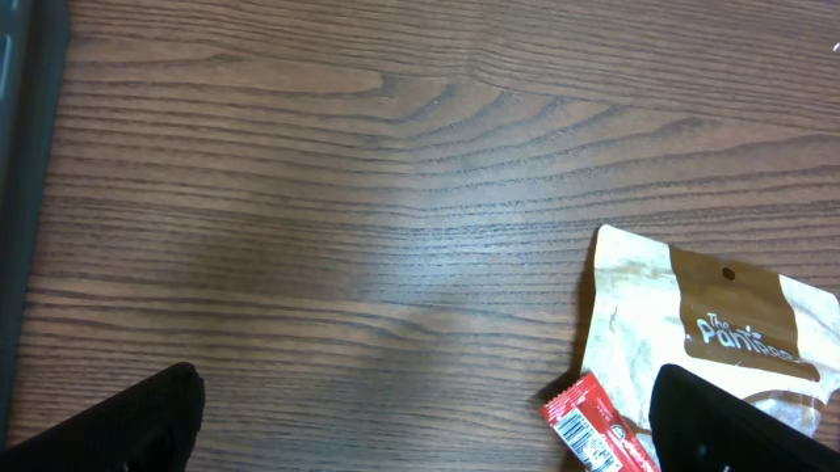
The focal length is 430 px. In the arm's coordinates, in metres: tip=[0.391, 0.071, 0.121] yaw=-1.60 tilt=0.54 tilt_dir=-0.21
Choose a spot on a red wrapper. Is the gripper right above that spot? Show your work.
Red wrapper: pixel (582, 414)
Where the gripper would land: (393, 320)
Error right in the image ≈ 0.094 m
Error up in the image ≈ -0.045 m
Image right, in the arm's axes = (cos(yaw), sin(yaw)) = (cos(-1.60), sin(-1.60)) = (-0.029, -1.000)
Image up, in the arm's axes = (-sin(yaw), cos(yaw)) = (1.000, -0.029)
Move = error right * image right + error up * image up = 0.094 * (-0.029, -1.000) + (-0.045) * (1.000, -0.029) = (-0.048, -0.093) m
New position = tip + move = (0.391, 0.071) + (-0.048, -0.093) = (0.343, -0.022) m
Length of the move = sqrt((-0.048)^2 + (-0.093)^2) = 0.105 m
Lined up (within 0.02 m)? 0.105 >= 0.02, so no
